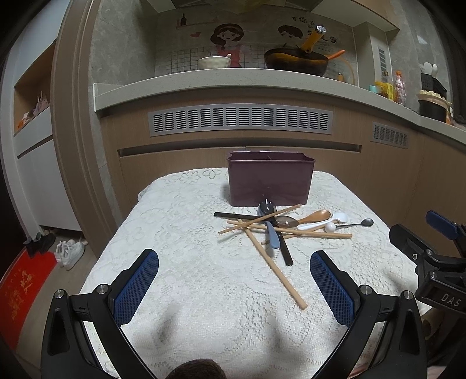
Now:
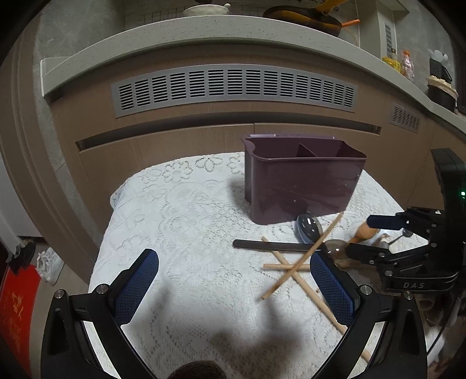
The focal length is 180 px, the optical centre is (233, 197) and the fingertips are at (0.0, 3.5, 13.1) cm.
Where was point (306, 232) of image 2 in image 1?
[263, 209]
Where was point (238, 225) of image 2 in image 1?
[221, 206]
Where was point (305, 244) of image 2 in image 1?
[260, 216]
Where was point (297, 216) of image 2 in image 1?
[260, 202]
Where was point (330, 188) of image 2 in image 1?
[288, 184]
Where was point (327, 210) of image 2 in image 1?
[290, 203]
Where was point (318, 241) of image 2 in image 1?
[270, 214]
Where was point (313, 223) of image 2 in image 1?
[270, 205]
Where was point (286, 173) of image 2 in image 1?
[247, 170]
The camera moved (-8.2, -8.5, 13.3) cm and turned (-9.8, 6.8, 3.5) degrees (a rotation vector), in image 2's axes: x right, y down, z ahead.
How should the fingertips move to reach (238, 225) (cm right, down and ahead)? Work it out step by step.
Match in image 1: (221, 206)
Lens distortion: small
Corrected for the turn = (221, 206) rotated by (9.8, -6.8, -3.5) degrees = (199, 176)
Disparity in y = 176 - 225 = -49 px
Pixels from centre = 176 - 197 = -21 px
Depth = (focal length * move down - pixels from centre * move ahead) / disparity = (180 * (-8.5) - (-21) * 13.3) / (-49) = (-1530 - (-279.3)) / (-49) = -1250.7 / (-49) = 25.5 cm
Right of the camera = (x - centre x) * depth / focal length = (238 - 233) * 25.5 / 180 = 0.7 cm
Down from the camera = (y - centre y) * depth / focal length = (225 - 197) * 25.5 / 180 = 4.0 cm
From the fingertips = (right, down, depth) - fingertips = (0.7, 4.0, 25.5) - (0.0, 3.5, 13.1) = (0.7, 0.5, 12.4) cm
Between the fingers? no
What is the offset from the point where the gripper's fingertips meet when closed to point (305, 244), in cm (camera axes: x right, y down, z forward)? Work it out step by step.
Match in image 1: (260, 216)
Lens distortion: too large to triangulate
Depth ~ 21.3 cm
Right of the camera ~ 9.3 cm
Down from the camera ~ 6.1 cm
From the fingertips = (right, down, depth) - fingertips = (9.3, 6.1, 21.3) - (0.0, 3.5, 13.1) = (9.3, 2.6, 8.2) cm
Between the fingers? no
